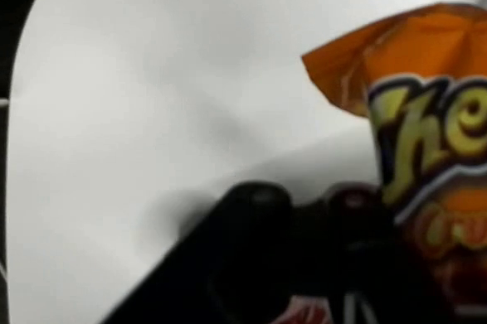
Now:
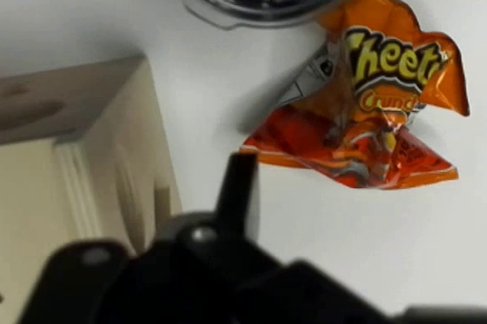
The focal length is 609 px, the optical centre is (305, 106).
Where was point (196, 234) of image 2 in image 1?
on the gripper
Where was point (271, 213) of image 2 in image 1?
out of view
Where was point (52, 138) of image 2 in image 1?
out of view
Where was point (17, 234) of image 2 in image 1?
out of view
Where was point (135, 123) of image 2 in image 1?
out of view
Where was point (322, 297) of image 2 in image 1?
on the gripper
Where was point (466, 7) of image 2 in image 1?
out of view
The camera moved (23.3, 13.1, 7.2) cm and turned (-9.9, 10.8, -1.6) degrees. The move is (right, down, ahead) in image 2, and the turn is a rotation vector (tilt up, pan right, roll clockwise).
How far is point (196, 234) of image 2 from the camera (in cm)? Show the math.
In image 1: it moves with the camera, so can't triangulate
Depth by eye ≈ 11.4 cm
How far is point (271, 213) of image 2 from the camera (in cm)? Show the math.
In image 1: out of view, so can't triangulate
Depth by eye ≈ 37.0 cm
